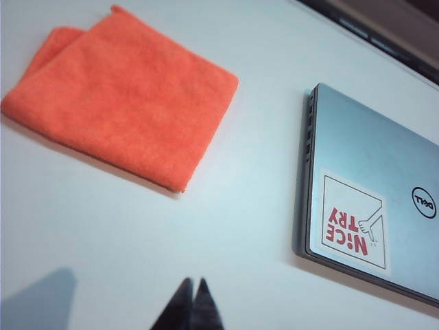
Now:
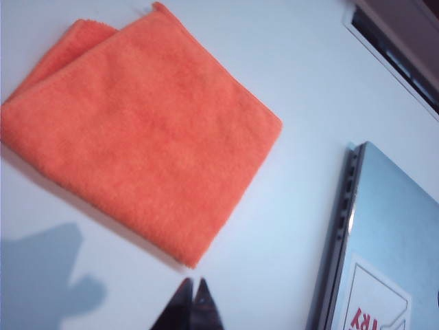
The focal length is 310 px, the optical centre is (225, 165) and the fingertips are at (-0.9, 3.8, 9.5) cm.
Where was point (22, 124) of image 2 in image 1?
[26, 103]
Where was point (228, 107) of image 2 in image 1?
[188, 72]
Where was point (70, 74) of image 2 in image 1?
[56, 65]
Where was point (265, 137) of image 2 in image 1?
[224, 90]
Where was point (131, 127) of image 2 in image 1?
[110, 96]
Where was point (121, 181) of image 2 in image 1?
[110, 134]
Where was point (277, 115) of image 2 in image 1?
[232, 72]
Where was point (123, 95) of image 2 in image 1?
[100, 75]
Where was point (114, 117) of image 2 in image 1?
[95, 91]
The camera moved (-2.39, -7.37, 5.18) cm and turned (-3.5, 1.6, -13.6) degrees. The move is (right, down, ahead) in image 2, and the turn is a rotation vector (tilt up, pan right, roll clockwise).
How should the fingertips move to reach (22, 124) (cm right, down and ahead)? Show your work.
Match in image 1: (26, 103)
Lens distortion: small
Corrected for the turn = (26, 103) rotated by (3.5, -1.6, 13.6) degrees = (33, 34)
Disparity in y = 34 - 124 = -90 px
Pixels from centre = 34 - 165 = -131 px
Depth = (focal length * move down - pixels from centre * move ahead) / disparity = (310 * (-7.37) - (-131) * 5.18) / (-90) = (-2284.7 - (-678.58)) / (-90) = -1606.12 / (-90) = 17.8 cm
Right of the camera ≈ -11.5 cm
Down from the camera ≈ -2.3 cm
From the fingertips = (right, down, depth) - fingertips = (-11.5, -2.3, 17.8) - (-0.9, 3.8, 9.5) = (-10.6, -6.1, 8.3) cm
Would the fingertips close on that exact spot? no
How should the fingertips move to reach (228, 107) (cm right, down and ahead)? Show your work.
Match in image 1: (188, 72)
Lens distortion: small
Corrected for the turn = (188, 72) rotated by (3.5, -1.6, 13.6) degrees = (204, 43)
Disparity in y = 43 - 107 = -64 px
Pixels from centre = 43 - 165 = -122 px
Depth = (focal length * move down - pixels from centre * move ahead) / disparity = (310 * (-7.37) - (-122) * 5.18) / (-64) = (-2284.7 - (-631.96)) / (-64) = -1652.74 / (-64) = 25.8 cm
Right of the camera = (x - centre x) * depth / focal length = (228 - 225) * 25.8 / 310 = 0.2 cm
Down from the camera = (y - centre y) * depth / focal length = (107 - 165) * 25.8 / 310 = -4.8 cm
From the fingertips = (right, down, depth) - fingertips = (0.2, -4.8, 25.8) - (-0.9, 3.8, 9.5) = (1.1, -8.6, 16.3) cm
Would the fingertips close on that exact spot? no
